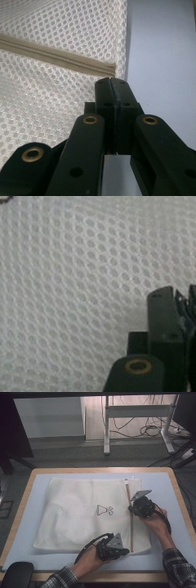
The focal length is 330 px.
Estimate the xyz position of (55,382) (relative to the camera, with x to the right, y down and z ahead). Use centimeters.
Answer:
(-1.2, 2.6, 9.9)

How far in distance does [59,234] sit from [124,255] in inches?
1.05

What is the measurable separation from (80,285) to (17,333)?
28mm

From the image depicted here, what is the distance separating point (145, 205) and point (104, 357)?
0.07 meters

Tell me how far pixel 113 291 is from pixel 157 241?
3.7cm

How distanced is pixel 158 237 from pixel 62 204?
0.04 meters

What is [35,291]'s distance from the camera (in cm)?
12.7

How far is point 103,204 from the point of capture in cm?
14.0

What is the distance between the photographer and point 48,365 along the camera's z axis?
0.12 m

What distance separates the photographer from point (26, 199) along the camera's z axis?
0.457ft

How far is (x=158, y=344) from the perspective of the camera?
75 millimetres

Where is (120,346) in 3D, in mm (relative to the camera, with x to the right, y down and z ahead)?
(7, 16, 99)

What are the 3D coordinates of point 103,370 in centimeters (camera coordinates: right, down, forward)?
(0.2, 2.2, 9.7)

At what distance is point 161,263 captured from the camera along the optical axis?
0.430 feet

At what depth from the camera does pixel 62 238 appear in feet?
0.43

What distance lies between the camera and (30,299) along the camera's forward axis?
0.13 m

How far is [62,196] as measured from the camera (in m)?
0.14
